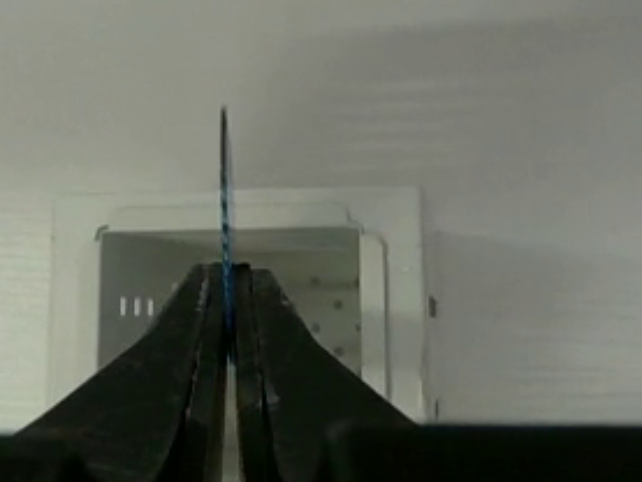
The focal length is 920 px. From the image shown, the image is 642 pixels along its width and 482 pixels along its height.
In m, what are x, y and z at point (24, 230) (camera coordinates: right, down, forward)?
(-0.135, -0.005, 0.405)

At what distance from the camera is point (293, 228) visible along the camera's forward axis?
0.830 feet

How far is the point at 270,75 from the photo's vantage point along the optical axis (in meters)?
0.39

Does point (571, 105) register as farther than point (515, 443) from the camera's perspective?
Yes

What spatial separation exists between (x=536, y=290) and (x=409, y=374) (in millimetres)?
135

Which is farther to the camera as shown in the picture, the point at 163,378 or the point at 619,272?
the point at 619,272

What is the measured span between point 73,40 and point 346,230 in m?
0.22

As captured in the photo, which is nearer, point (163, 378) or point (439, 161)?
point (163, 378)

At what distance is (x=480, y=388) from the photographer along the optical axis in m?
0.37

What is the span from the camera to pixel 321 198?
0.832 ft

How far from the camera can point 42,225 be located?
0.40 m

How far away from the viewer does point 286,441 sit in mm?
75

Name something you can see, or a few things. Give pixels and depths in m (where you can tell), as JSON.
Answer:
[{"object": "white container", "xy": [397, 279], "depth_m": 0.247}, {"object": "knife", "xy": [225, 188]}]

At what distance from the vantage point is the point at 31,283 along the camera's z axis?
402mm

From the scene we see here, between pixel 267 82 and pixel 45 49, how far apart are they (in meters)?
0.11

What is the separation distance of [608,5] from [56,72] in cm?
24.1

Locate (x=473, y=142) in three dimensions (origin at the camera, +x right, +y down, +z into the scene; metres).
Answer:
(0.061, -0.040, 0.376)

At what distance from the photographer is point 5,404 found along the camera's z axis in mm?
400
